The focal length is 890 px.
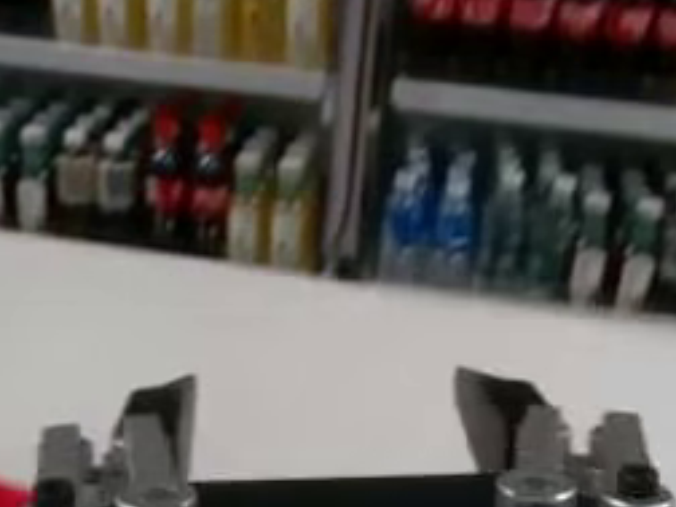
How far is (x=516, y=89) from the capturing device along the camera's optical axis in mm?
1295

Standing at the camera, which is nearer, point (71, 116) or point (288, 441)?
point (288, 441)

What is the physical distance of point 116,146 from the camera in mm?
1426

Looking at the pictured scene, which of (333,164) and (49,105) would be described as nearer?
(333,164)

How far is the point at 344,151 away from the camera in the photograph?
125.6cm

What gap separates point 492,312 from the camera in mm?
561

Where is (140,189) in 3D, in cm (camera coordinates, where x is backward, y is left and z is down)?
(-146.4, 32.2, -10.5)

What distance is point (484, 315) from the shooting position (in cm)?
56.0

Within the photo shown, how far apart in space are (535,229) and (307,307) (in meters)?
0.896

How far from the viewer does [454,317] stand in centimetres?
55.4

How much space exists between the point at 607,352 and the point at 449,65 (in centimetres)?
86.5

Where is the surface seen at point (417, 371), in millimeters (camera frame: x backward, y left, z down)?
(-501, -45, 67)

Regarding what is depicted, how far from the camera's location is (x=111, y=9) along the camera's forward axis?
4.400ft

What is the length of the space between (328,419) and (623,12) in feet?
3.264

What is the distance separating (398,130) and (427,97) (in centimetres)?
26.2

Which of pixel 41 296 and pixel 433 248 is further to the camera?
pixel 433 248

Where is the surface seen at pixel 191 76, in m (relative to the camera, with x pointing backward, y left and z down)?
(-1.344, 0.219, -0.266)

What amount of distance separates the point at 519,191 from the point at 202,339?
0.928m

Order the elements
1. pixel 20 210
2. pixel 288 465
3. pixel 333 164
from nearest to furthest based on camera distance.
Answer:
pixel 288 465
pixel 333 164
pixel 20 210

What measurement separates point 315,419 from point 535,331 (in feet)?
0.543

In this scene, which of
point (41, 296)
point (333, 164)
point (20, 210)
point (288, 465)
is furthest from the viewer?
point (20, 210)

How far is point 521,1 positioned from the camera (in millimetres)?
1270

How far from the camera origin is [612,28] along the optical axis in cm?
126.0
